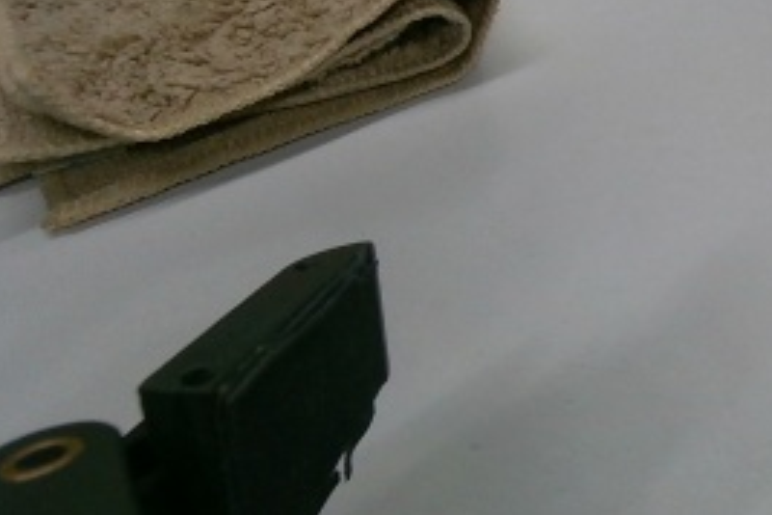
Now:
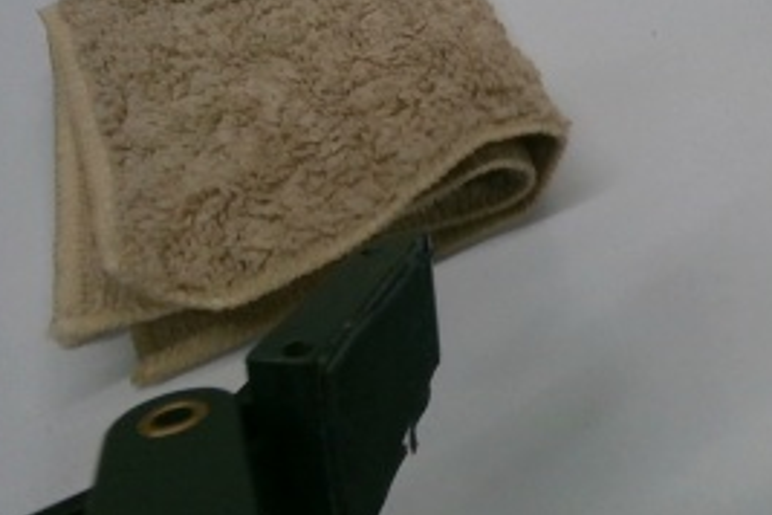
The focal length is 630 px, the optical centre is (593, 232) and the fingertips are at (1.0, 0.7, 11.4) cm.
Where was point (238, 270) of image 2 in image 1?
[162, 105]
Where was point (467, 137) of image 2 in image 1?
out of view
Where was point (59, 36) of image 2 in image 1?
out of view
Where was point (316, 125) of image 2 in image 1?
out of view
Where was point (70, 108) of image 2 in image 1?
out of view
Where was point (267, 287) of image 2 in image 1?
[194, 122]
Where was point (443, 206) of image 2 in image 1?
[379, 62]
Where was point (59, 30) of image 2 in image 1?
out of view
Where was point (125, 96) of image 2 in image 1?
out of view
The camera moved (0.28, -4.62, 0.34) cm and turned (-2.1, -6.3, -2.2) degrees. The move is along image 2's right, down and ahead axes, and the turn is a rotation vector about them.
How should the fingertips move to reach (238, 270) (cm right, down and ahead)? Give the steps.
Match in image 1: (162, 105)
Lens distortion: small
With the camera's turn undone = (162, 105) rotated by (2.1, 6.3, 2.2) degrees = (259, 75)
Shift in y = 75 - 270 = -195 px
Pixels from centre = 75 - 232 = -157 px
Depth = (focal length * move down - pixels from centre * move ahead) / shift = (630 * (-4.62) - (-157) * 0.34) / (-195) = (-2910.6 - (-53.38)) / (-195) = -2857.22 / (-195) = 14.7 cm
Right of the camera = (x - centre x) * depth / focal length = (238 - 593) * 14.7 / 630 = -8.3 cm
Down from the camera = (y - centre y) * depth / focal length = (270 - 232) * 14.7 / 630 = 0.9 cm
Offset = (right, down, depth) - fingertips = (-8.3, 0.9, 14.7) - (1.0, 0.7, 11.4) = (-9.3, 0.2, 3.3) cm
Between the fingers? no
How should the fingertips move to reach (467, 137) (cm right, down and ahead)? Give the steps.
Match in image 1: out of view, so can't triangulate
Depth: about 15.3 cm
Right of the camera = (x - centre x) * depth / focal length = (467 - 593) * 15.3 / 630 = -3.1 cm
Down from the camera = (y - centre y) * depth / focal length = (137 - 232) * 15.3 / 630 = -2.3 cm
Offset = (right, down, depth) - fingertips = (-3.1, -2.3, 15.3) - (1.0, 0.7, 11.4) = (-4.1, -3.0, 3.9) cm
Between the fingers? no
